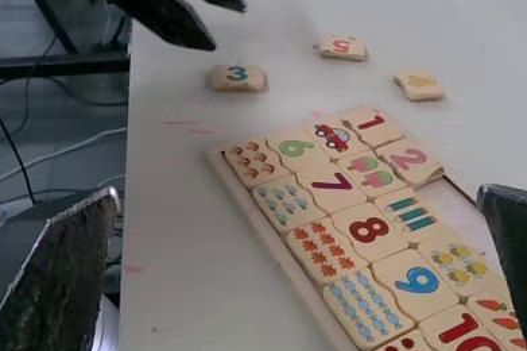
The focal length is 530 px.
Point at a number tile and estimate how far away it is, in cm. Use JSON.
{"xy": [360, 304], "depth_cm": 23.6}
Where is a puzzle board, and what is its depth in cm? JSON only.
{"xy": [378, 239], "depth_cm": 26.6}
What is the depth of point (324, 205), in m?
0.283
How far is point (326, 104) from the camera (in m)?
0.365
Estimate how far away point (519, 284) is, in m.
0.089
